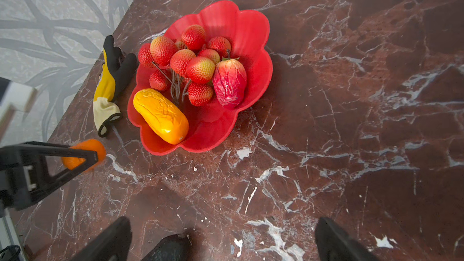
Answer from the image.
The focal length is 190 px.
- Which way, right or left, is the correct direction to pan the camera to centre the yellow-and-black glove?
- Left.
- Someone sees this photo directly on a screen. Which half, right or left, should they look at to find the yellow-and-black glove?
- Left.
